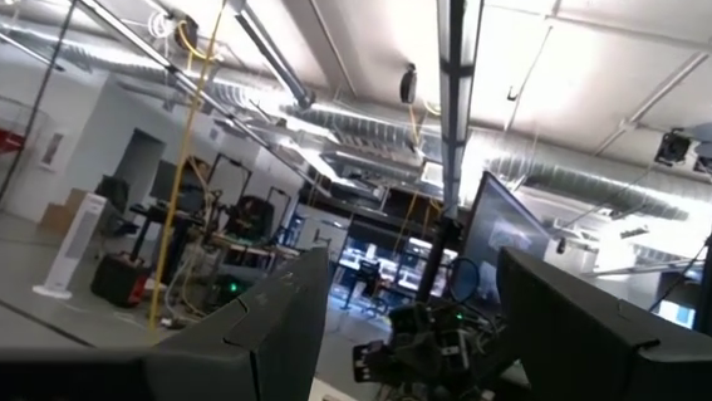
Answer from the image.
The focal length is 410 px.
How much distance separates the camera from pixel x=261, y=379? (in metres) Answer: In this image, the depth of pixel x=261, y=379 is roughly 0.062 metres.
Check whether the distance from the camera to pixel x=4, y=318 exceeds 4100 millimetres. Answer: No.
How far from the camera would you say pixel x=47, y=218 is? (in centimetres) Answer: From the viewpoint of this photo, pixel x=47, y=218 is 501.0 centimetres away.
